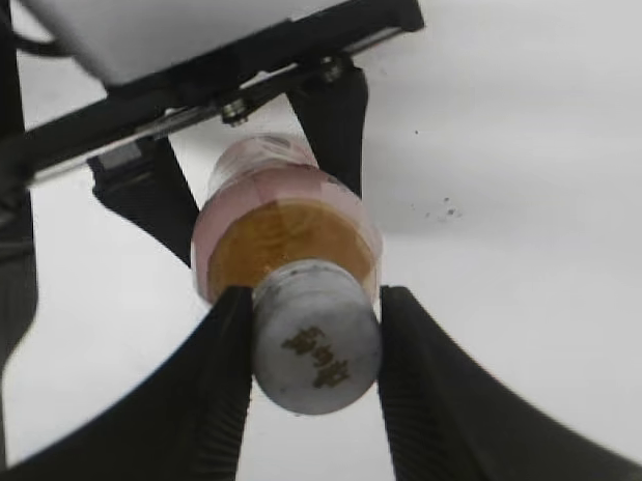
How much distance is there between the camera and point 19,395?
330mm

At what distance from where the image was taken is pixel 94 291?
1.047 feet

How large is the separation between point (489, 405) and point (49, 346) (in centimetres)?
31.9

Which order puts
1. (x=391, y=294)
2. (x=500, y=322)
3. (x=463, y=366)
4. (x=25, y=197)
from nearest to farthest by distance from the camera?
(x=463, y=366) → (x=391, y=294) → (x=25, y=197) → (x=500, y=322)

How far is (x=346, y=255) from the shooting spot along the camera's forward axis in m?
0.151

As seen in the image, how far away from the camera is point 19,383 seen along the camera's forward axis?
327 mm

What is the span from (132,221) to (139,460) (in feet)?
0.439

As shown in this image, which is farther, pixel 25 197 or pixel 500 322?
pixel 500 322

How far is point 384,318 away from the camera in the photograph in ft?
0.351

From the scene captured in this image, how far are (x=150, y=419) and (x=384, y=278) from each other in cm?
28.4

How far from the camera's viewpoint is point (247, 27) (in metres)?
0.101

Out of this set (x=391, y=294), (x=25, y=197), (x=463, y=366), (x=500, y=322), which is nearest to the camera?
(x=463, y=366)

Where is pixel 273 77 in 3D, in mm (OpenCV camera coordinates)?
(-17, -57, 177)

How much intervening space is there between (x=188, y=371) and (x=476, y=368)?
0.047 meters

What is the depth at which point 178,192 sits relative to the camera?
0.184 metres

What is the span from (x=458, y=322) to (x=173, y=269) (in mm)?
200

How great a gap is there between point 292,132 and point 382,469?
0.257 metres

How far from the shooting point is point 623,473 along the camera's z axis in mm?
57

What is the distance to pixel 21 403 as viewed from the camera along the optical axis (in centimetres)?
33.1

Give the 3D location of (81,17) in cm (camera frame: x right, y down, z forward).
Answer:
(-4.3, -4.0, 9.1)

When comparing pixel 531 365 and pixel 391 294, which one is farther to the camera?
pixel 531 365

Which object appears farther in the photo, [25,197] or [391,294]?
[25,197]

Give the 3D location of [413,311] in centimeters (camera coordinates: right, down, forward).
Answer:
(1.9, 1.4, 10.5)
